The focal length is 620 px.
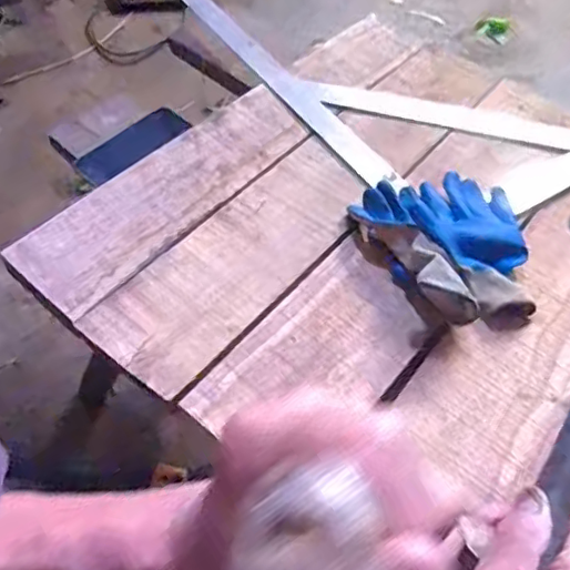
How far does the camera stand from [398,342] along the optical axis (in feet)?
2.055

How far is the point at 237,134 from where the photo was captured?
76.5 cm

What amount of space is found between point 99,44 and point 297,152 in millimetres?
1051

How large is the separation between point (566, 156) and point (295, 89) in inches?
14.16

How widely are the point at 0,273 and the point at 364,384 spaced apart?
853mm

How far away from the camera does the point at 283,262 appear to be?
669mm

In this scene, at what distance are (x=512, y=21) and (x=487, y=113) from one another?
140.4 centimetres

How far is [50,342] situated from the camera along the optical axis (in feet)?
3.582

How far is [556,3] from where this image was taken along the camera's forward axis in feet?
7.172

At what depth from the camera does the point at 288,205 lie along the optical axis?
71.5 centimetres

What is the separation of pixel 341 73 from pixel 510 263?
372mm

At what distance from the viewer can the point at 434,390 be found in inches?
23.60

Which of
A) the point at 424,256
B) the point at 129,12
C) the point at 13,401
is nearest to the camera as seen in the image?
the point at 424,256

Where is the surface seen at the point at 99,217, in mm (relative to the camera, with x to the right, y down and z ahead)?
(-205, -74, 667)

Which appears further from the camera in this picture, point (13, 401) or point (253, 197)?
point (13, 401)

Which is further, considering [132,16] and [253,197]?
[132,16]

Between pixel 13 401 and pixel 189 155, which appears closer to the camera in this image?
pixel 189 155

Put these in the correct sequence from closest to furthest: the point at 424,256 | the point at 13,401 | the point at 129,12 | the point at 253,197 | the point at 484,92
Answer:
1. the point at 424,256
2. the point at 253,197
3. the point at 484,92
4. the point at 13,401
5. the point at 129,12

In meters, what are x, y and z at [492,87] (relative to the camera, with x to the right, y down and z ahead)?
(0.302, -0.289, 0.904)

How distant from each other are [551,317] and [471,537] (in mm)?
372

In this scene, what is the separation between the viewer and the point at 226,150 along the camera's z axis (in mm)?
748

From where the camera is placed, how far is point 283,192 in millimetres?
728

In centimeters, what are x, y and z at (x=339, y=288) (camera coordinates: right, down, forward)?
(5.7, 0.4, 65.8)
